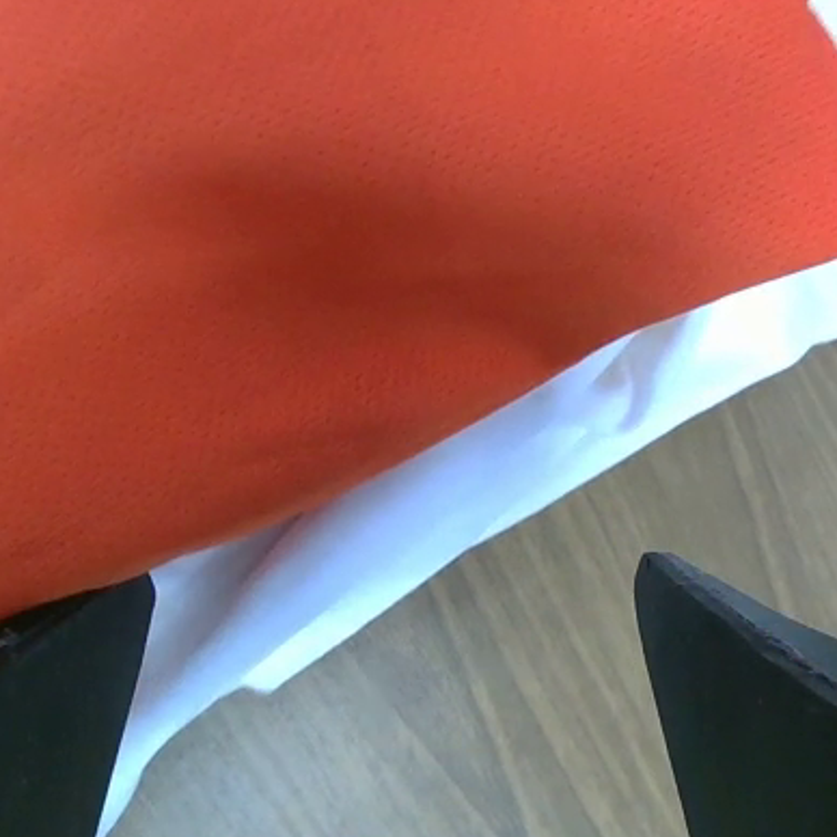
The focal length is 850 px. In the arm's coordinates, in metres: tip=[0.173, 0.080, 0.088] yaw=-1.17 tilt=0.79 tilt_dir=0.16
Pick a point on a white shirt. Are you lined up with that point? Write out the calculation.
White shirt: pixel (566, 432)
Where the gripper would land if it went straight down: (361, 545)
Offset right in the image ≈ 0.044 m
Offset up in the image ≈ 0.022 m
Image right, in the arm's axes = (cos(yaw), sin(yaw)) = (cos(-1.17), sin(-1.17)) = (0.390, -0.921)
Image up, in the arm's axes = (-sin(yaw), cos(yaw)) = (0.921, 0.390)
Move = offset right · image right + offset up · image up = 0.044 · (0.390, -0.921) + 0.022 · (0.921, 0.390) = (0.037, -0.032) m
Target = tip + move = (0.173, 0.080) + (0.037, -0.032) = (0.210, 0.048) m
Length of the move = √(0.037² + (-0.032)²) = 0.049 m
Lined up (within 0.02 m)? 0.049 ≥ 0.02, so no
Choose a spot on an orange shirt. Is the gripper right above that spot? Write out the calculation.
Orange shirt: pixel (244, 238)
Where the gripper would land if it went straight down: (361, 545)
Offset right in the image ≈ -0.023 m
Offset up in the image ≈ 0.053 m
Image right, in the arm's axes = (cos(yaw), sin(yaw)) = (cos(-1.17), sin(-1.17)) = (0.390, -0.921)
Image up, in the arm's axes = (-sin(yaw), cos(yaw)) = (0.921, 0.390)
Move = offset right · image right + offset up · image up = -0.023 · (0.390, -0.921) + 0.053 · (0.921, 0.390) = (0.040, 0.042) m
Target = tip + move = (0.173, 0.080) + (0.040, 0.042) = (0.213, 0.122) m
Length of the move = √(0.040² + 0.042²) = 0.058 m
Lined up (within 0.02 m)? 0.058 ≥ 0.02, so no
